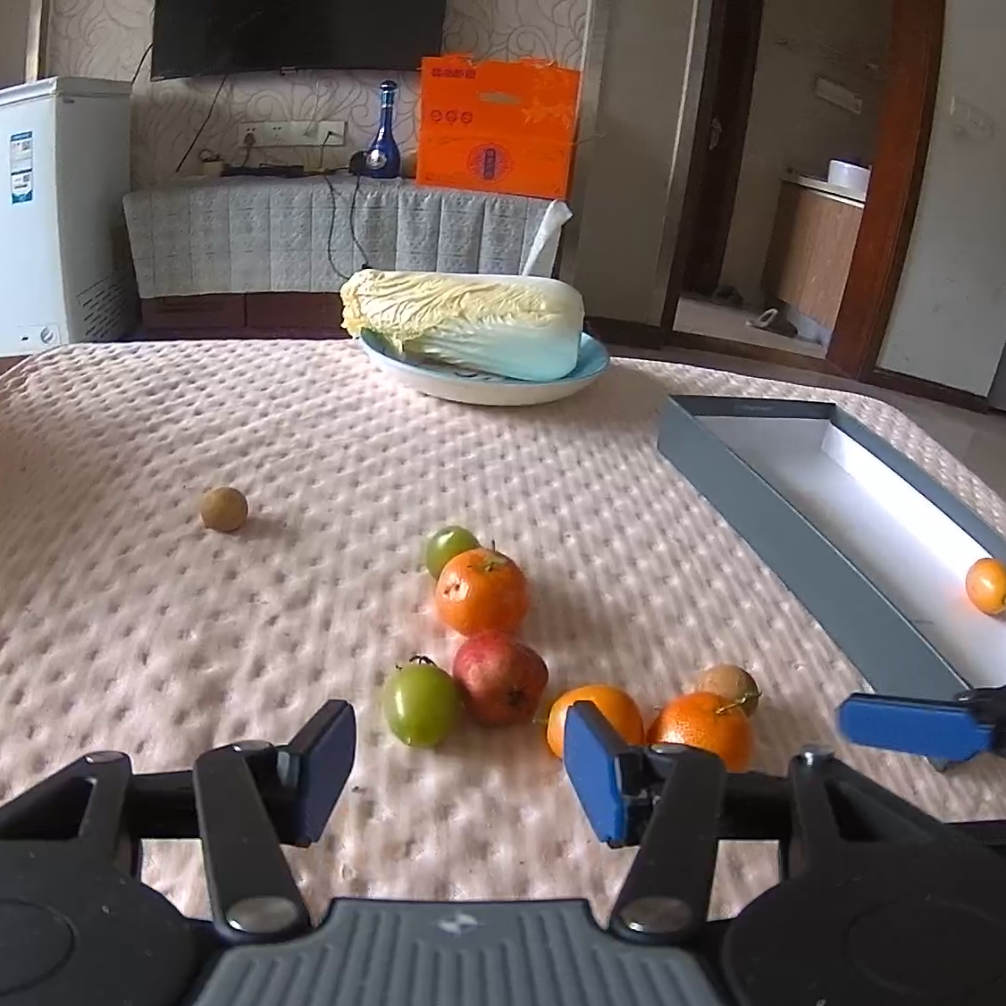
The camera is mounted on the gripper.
Question: Tell me the distance from the viewpoint to the green fruit at pixel 423,704. Give it in centimetres.
Answer: 22.5 cm

Question: To grasp the green fruit at pixel 423,704, what opening width is needed in centimetres?
Answer: 3.0 cm

